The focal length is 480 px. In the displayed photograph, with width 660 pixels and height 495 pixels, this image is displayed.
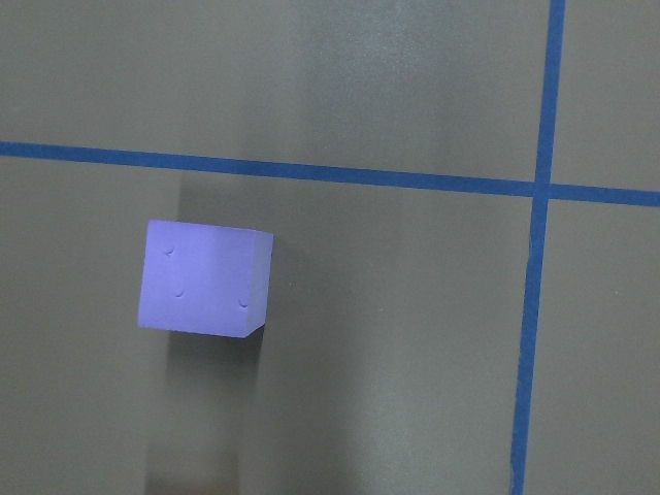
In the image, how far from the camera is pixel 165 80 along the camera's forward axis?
327mm

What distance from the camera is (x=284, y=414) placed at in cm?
31.9

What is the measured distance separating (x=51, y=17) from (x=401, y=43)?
9.64 inches

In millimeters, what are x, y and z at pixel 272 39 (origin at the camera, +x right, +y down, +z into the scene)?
(-39, -140, 323)

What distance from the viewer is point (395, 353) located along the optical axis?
31.6cm

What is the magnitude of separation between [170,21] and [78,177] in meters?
0.125

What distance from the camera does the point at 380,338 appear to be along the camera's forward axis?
1.039 feet

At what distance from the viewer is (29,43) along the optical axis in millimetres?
332

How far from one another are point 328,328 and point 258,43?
0.199 metres

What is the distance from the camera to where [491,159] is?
0.314 meters

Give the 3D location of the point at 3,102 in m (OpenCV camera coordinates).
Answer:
(-0.230, -0.101, 0.333)

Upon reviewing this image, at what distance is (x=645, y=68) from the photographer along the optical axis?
0.310 metres

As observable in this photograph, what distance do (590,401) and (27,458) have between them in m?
0.383

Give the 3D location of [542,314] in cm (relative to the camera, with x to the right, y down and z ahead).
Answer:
(13.9, 4.5, 31.2)

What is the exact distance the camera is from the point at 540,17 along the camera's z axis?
0.314 meters

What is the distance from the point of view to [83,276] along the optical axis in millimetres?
328

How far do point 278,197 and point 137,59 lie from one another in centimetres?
13.8

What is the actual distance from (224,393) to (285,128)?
18.4cm
